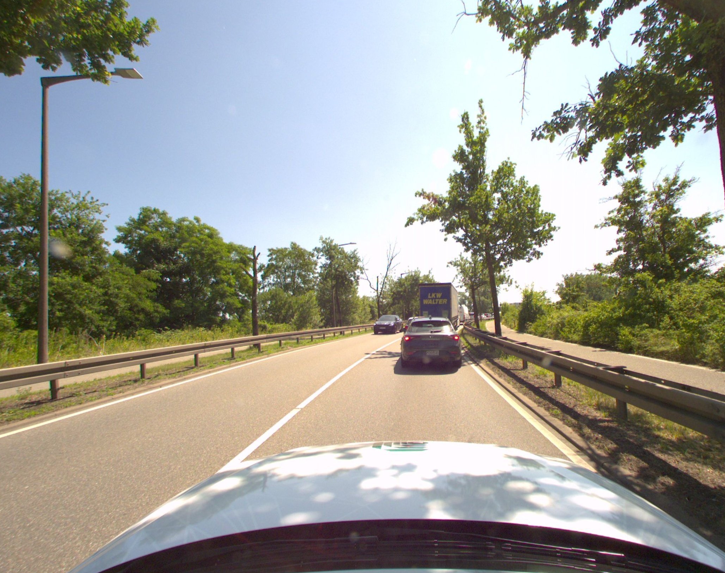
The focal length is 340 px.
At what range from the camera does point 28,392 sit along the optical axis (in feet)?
23.9

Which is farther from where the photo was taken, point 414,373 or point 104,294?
point 104,294

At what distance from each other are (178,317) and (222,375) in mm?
26280

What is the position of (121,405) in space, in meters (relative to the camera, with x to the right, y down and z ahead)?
(-4.18, 2.09, 6.34)

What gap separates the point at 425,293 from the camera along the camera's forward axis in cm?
2667

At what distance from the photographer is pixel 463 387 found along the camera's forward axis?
6755mm

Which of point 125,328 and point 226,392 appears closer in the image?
point 226,392

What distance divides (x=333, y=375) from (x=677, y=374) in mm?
7364

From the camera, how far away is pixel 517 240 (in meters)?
13.4

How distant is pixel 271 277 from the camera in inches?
2223

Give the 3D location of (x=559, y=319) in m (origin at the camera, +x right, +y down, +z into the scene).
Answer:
(9.59, 1.55, 15.62)

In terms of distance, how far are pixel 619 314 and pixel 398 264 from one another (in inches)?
1156

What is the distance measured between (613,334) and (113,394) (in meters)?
13.7

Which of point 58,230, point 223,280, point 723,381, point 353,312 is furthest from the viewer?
point 353,312

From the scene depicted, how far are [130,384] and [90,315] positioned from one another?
15669 millimetres

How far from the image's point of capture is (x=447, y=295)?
2616 cm

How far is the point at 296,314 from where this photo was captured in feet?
121

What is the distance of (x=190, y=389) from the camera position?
24.7ft

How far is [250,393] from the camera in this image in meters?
6.91

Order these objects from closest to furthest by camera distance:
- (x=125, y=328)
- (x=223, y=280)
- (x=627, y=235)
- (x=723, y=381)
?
(x=723, y=381), (x=627, y=235), (x=125, y=328), (x=223, y=280)

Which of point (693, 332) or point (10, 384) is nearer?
point (10, 384)

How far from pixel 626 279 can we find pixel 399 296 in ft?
117

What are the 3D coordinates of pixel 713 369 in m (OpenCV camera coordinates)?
(6.94, 1.60, 6.00)
